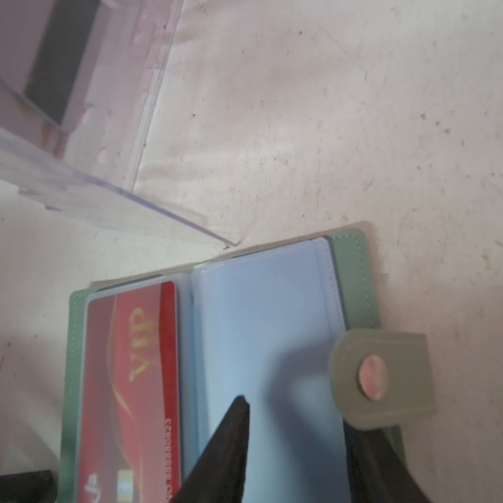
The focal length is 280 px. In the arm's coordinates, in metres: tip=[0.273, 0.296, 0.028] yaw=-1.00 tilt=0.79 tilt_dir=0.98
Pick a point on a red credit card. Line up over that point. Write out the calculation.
Red credit card: pixel (128, 421)
Going straight down, the gripper lands at: (303, 401)
Error right in the picture ≈ -0.079 m
Error up in the picture ≈ -0.012 m
Picture right, in the arm's axes = (cos(yaw), sin(yaw)) = (cos(-1.00), sin(-1.00)) = (0.540, -0.841)
Picture up, in the arm's axes = (-sin(yaw), cos(yaw)) = (0.841, 0.540)
Move = error right × picture right + error up × picture up = -0.079 × (0.540, -0.841) + (-0.012) × (0.841, 0.540) = (-0.053, 0.060) m
New position = tip + move = (0.273, 0.296) + (-0.053, 0.060) = (0.220, 0.356) m
Distance to move = √((-0.053)² + 0.060²) = 0.080 m
Lined up to begin with (within 0.02 m)? 0.080 ≥ 0.02, so no
